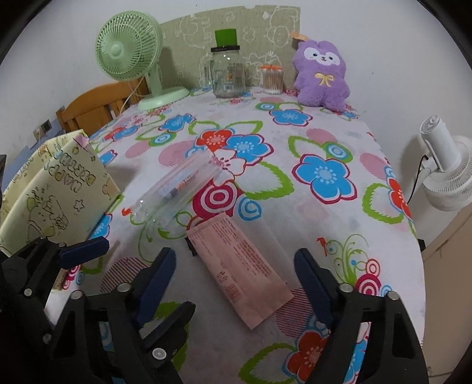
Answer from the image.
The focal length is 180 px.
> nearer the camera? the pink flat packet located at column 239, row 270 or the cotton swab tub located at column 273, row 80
The pink flat packet.
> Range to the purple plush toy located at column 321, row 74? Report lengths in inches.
11.6 inches.
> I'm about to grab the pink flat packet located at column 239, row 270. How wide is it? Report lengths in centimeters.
3.8 centimeters.
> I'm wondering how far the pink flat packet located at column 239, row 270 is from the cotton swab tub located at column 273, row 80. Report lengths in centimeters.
45.6 centimeters.
